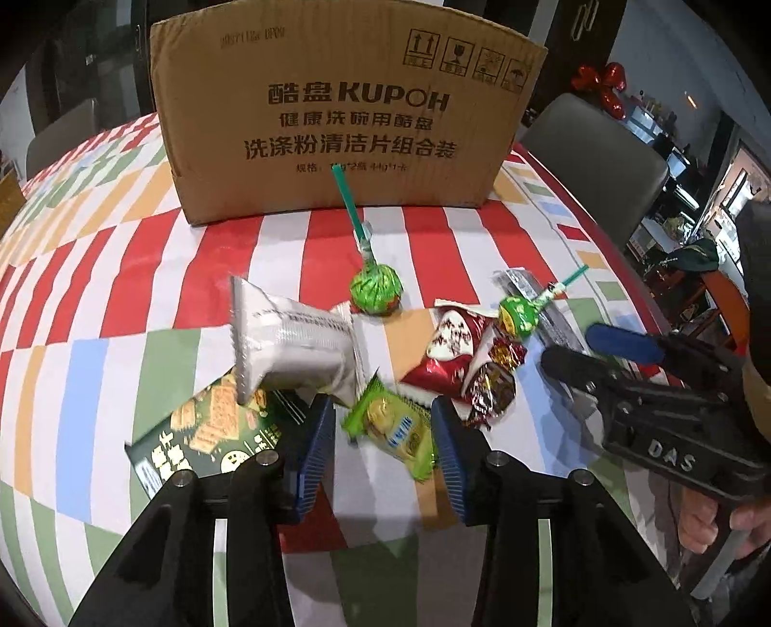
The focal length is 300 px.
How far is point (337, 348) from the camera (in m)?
0.11
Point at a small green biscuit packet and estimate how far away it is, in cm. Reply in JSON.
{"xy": [393, 427], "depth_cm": 11.2}
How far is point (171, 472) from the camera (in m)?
0.09
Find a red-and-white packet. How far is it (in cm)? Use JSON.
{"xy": [451, 345], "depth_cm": 12.9}
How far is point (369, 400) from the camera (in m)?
0.12
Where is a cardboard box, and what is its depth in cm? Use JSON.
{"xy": [338, 126], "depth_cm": 13.8}
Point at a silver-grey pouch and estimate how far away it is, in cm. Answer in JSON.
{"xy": [294, 345], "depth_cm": 10.1}
